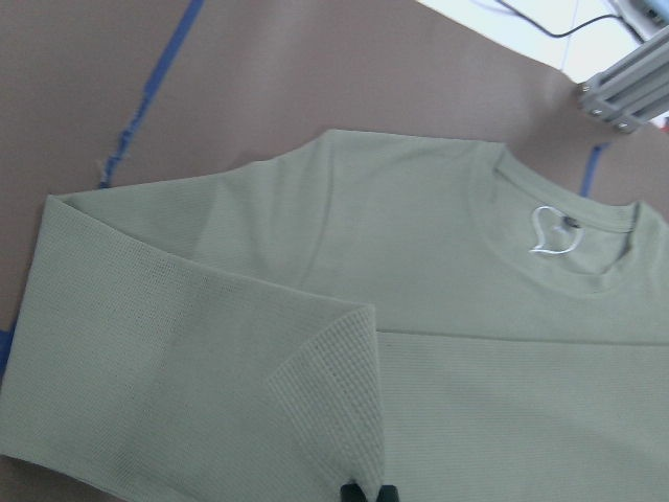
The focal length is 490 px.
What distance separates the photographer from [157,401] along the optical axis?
321 mm

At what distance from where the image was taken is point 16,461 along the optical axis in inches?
12.16

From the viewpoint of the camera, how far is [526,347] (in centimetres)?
42.2

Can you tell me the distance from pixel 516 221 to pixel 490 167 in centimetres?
5.5

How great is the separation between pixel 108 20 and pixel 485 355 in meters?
0.408

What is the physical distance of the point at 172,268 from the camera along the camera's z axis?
34.7cm

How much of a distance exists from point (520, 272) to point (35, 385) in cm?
38.7

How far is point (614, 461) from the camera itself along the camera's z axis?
0.422m

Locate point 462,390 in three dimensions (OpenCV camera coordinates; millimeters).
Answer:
(104, 112, 397)

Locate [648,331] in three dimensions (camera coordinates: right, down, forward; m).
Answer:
(0.300, 0.074, 0.463)

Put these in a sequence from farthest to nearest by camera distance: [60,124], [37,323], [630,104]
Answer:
[630,104] → [60,124] → [37,323]

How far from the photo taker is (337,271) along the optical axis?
390 millimetres

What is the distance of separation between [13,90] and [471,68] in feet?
1.270

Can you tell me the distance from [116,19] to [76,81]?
62mm

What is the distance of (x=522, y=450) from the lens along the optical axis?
401 millimetres

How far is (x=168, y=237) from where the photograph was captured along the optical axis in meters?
0.360

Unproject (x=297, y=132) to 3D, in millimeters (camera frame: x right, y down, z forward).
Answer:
(-31, -101, 405)

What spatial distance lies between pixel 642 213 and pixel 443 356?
26.7cm

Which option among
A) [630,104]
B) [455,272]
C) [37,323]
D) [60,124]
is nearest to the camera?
[37,323]

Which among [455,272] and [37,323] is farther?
[455,272]

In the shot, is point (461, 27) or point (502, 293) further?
point (461, 27)

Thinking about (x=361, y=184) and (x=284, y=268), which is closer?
(x=284, y=268)

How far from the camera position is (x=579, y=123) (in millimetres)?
486
